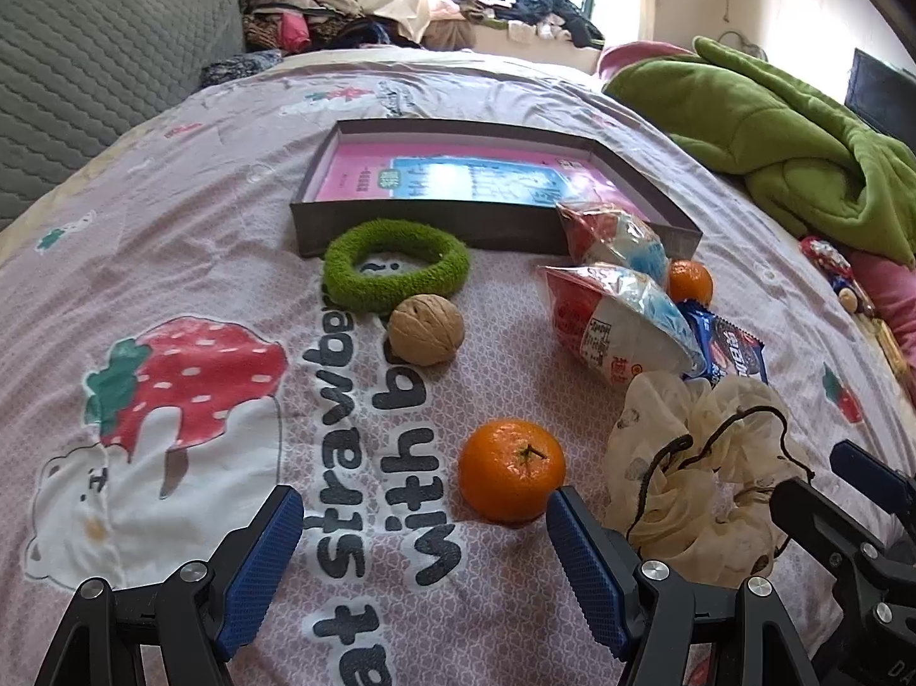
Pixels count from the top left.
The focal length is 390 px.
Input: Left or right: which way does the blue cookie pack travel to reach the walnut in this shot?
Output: left
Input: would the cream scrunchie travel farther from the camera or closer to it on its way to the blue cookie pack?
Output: farther
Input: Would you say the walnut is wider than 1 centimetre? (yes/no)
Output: yes
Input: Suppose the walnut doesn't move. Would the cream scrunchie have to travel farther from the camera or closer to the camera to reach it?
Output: farther
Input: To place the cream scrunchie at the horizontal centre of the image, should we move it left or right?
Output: left
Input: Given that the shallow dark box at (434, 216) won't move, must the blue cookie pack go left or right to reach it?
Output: left
